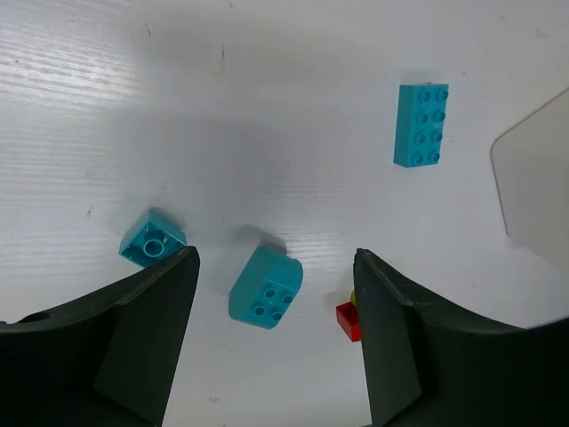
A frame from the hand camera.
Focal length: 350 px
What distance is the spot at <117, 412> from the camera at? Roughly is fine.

Its depth is about 8 cm.

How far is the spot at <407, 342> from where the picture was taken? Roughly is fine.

It's about 8 cm away.

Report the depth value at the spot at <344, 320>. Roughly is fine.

The camera is 32 cm from the spot at <344, 320>.

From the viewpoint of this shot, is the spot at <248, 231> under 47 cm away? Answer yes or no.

yes

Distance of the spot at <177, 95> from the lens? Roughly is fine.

It's 22 cm away.

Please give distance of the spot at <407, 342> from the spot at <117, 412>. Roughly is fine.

About 7 cm.

